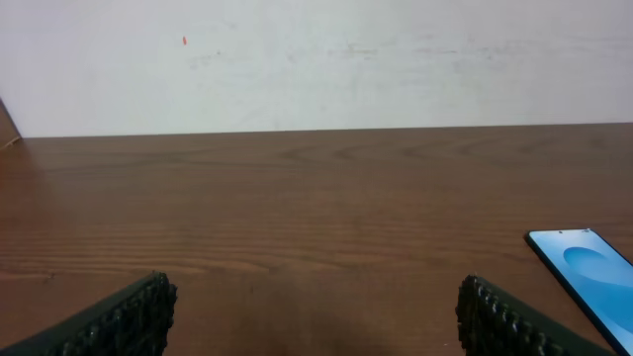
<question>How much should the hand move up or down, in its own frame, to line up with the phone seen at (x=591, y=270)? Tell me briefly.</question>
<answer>It's 13.8 centimeters down in the gripper's frame.</answer>
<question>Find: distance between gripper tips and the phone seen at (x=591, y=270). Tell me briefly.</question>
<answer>The gap is 33.4 centimeters.</answer>
